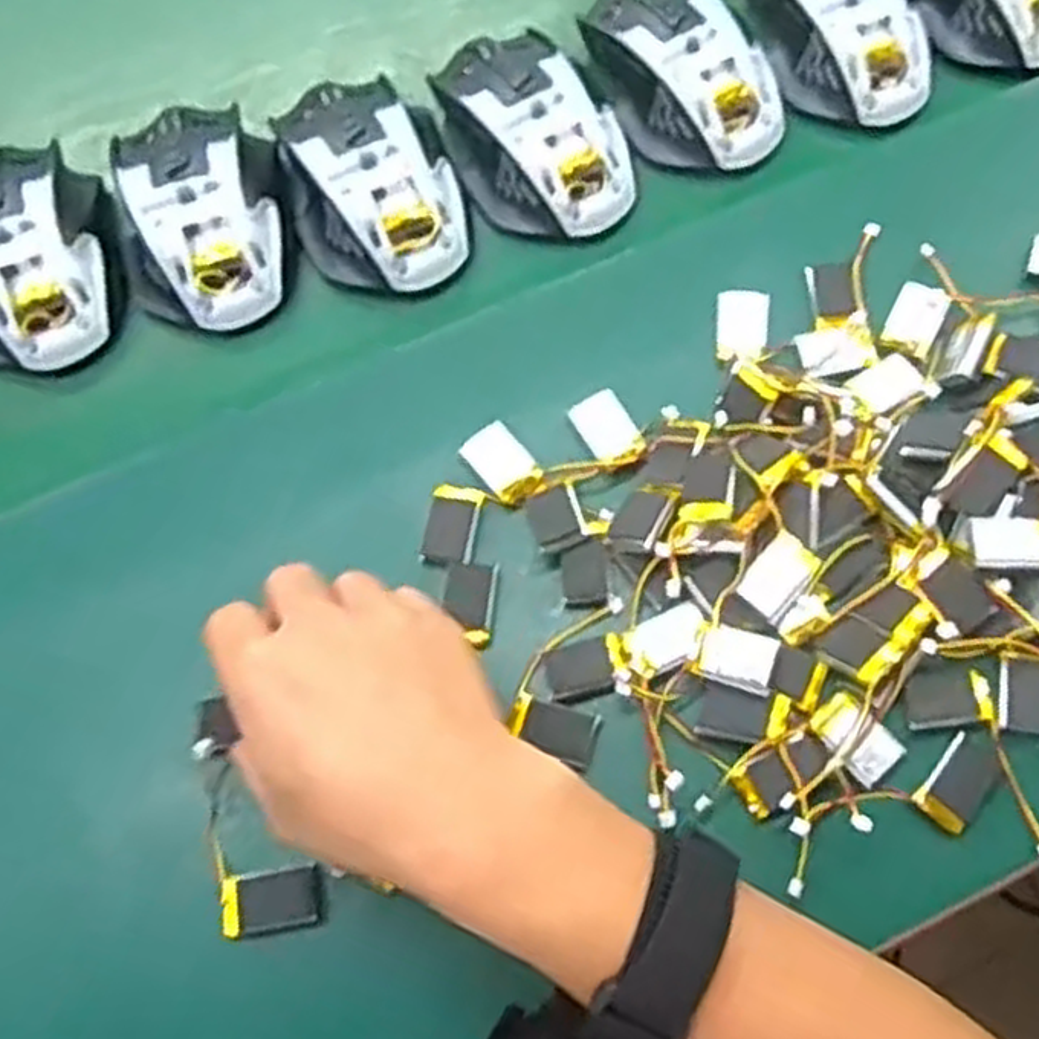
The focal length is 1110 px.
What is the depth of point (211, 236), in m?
0.474
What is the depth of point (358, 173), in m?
0.480
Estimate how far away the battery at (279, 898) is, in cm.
39.2
